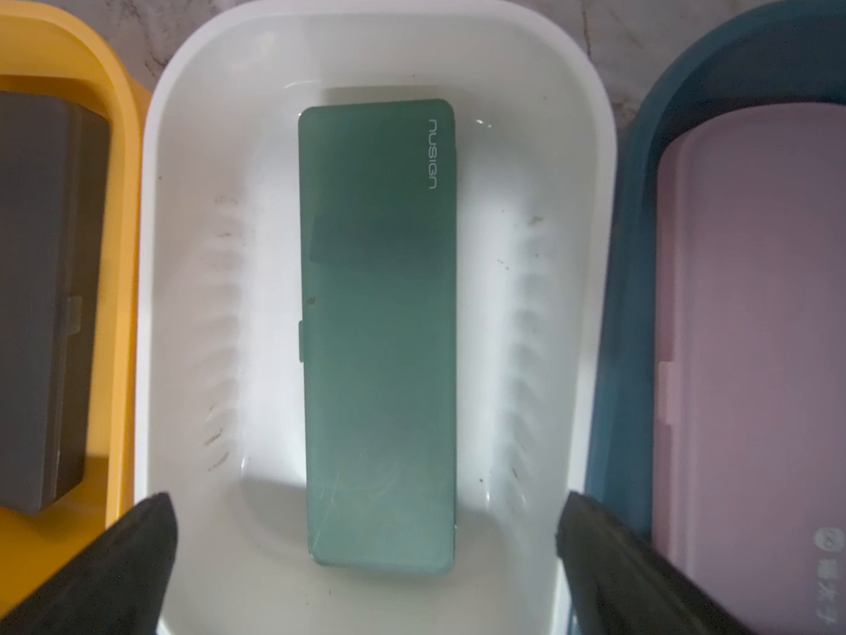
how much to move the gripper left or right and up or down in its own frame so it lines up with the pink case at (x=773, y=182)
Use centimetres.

It's 15.6 cm right and 5.0 cm up.

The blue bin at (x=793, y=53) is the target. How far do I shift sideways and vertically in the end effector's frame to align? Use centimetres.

Shift 13.9 cm right and 9.2 cm up.

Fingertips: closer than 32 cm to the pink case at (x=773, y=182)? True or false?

True

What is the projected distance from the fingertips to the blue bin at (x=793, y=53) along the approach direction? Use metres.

0.092 m more.

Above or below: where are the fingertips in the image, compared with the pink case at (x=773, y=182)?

The fingertips appear below the pink case at (x=773, y=182) in the image.

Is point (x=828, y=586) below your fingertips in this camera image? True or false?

True.

